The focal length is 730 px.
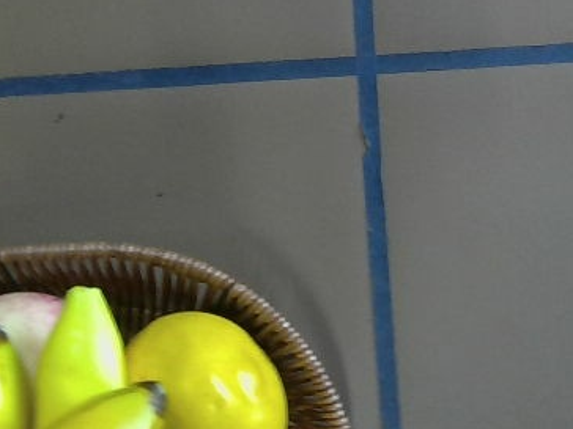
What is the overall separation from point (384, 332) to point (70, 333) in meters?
0.162

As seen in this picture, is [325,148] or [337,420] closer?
[337,420]

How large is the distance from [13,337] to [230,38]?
0.176 meters

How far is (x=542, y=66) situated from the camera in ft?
1.200

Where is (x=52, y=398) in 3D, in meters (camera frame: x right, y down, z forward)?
(-0.086, 0.068, 0.279)

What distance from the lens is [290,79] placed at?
0.372m

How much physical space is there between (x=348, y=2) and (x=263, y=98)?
0.218 feet

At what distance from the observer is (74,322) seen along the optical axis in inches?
11.27

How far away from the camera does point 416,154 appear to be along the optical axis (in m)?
0.371

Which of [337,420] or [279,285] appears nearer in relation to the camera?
[337,420]

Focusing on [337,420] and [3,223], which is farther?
[3,223]

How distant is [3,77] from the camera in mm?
379

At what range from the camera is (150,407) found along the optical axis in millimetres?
262

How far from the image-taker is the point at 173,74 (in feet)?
1.230

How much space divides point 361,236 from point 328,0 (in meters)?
0.123

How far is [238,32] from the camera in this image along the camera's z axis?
1.221 ft

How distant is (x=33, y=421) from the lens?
284mm

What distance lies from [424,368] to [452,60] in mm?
159

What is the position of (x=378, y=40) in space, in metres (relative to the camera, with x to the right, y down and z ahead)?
(0.048, -0.090, 0.369)

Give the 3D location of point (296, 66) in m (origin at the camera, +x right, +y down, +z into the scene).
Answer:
(0.005, -0.076, 0.371)

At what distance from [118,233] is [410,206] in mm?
150
